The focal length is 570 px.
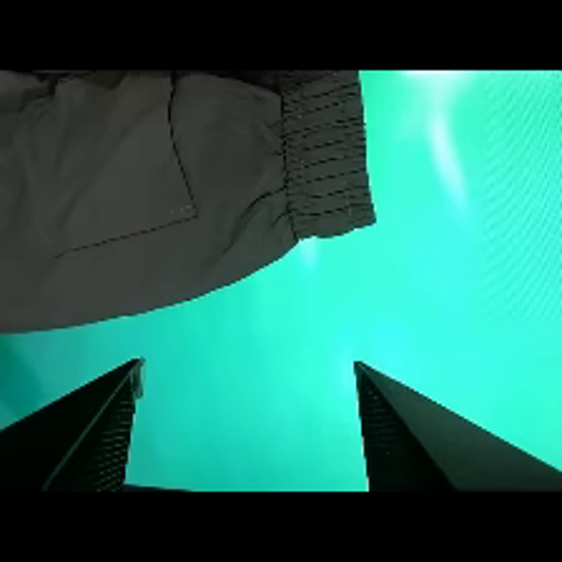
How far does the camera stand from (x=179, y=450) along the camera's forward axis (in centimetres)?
42.1

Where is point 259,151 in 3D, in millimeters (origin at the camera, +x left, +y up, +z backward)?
(-10, 105, -375)

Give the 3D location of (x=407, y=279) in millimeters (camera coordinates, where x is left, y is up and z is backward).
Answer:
(-100, 20, -352)

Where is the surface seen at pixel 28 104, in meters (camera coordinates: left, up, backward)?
(0.150, 0.145, -0.402)

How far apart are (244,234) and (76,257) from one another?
0.400 feet

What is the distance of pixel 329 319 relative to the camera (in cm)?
37.2

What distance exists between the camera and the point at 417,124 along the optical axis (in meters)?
0.346

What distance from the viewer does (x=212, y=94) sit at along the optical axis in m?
0.377

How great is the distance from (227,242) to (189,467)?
6.53 inches

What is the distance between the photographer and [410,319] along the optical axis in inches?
13.89

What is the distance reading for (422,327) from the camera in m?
0.350

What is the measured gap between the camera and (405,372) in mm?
355

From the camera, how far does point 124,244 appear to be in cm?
39.8

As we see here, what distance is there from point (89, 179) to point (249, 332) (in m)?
0.153

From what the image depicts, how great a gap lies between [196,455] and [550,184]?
0.933ft

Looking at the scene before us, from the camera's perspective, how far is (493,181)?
0.331m

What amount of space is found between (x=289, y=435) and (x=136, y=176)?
0.203 m

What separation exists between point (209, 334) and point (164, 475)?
112 mm
